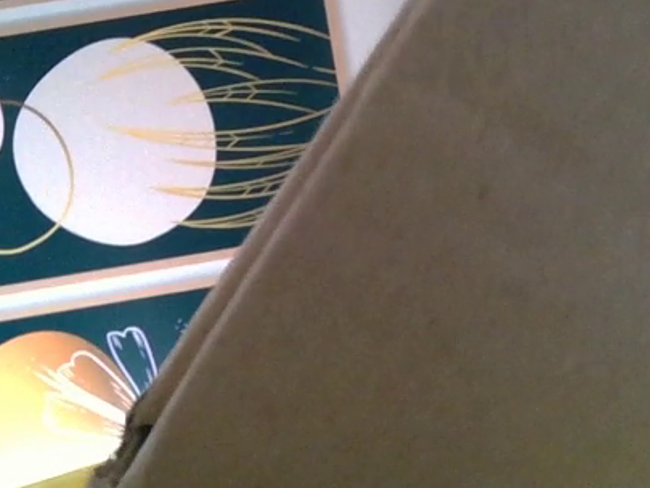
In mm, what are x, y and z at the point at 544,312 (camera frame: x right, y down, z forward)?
(22, 7, 61)

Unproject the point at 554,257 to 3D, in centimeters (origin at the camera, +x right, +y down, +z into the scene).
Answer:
(2.2, 0.1, 6.0)

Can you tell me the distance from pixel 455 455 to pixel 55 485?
0.053 meters

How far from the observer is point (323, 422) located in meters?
0.065

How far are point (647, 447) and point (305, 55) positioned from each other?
779 mm

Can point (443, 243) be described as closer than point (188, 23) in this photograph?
Yes

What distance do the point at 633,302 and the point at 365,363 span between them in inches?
1.06

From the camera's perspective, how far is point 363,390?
0.064 meters

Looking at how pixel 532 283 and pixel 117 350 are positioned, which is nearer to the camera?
pixel 532 283

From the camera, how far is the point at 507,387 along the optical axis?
6.2cm

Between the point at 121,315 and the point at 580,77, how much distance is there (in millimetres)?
797

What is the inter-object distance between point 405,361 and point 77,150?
2.691 ft

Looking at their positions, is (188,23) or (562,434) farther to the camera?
(188,23)

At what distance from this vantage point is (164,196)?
80.2 cm

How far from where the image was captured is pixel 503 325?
0.062 meters

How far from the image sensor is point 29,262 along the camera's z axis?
806 millimetres

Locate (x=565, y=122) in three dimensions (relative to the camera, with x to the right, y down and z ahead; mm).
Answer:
(23, -12, 60)

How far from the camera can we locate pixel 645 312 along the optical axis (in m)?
0.060

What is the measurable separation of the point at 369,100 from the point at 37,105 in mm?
848

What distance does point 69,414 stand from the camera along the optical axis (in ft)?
2.617

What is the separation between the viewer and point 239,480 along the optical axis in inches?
2.64
